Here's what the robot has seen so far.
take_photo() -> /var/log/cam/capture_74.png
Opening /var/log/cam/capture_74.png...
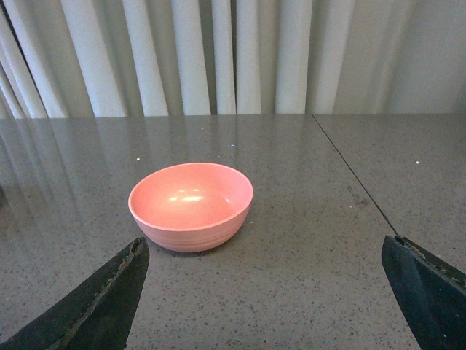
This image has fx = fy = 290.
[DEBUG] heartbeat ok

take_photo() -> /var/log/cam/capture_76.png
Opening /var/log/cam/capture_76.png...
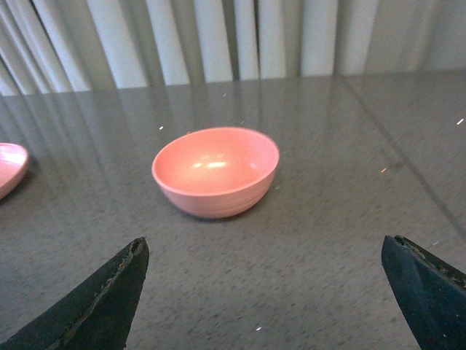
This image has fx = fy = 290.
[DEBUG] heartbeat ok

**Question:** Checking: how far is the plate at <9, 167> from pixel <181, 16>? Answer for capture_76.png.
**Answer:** Roughly 468 mm.

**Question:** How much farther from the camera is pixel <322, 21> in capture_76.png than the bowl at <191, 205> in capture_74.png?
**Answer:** 234 mm.

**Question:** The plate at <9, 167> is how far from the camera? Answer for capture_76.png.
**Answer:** Roughly 437 mm.

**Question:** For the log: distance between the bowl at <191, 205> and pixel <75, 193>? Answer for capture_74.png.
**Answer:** Roughly 184 mm.

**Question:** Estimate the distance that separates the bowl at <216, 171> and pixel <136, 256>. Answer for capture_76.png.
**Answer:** Roughly 292 mm.

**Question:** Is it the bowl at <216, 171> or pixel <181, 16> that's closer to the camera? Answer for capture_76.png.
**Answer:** The bowl at <216, 171>.

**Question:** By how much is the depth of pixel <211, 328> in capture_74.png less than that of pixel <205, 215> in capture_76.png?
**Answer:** 47 mm.

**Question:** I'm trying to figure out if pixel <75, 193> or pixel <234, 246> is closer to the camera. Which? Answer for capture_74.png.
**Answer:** Pixel <234, 246>.

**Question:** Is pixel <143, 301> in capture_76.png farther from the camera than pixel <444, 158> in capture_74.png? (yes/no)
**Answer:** No.

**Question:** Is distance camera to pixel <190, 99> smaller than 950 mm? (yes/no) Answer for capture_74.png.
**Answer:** Yes.

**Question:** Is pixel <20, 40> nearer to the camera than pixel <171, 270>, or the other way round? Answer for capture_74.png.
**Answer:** Pixel <171, 270>.

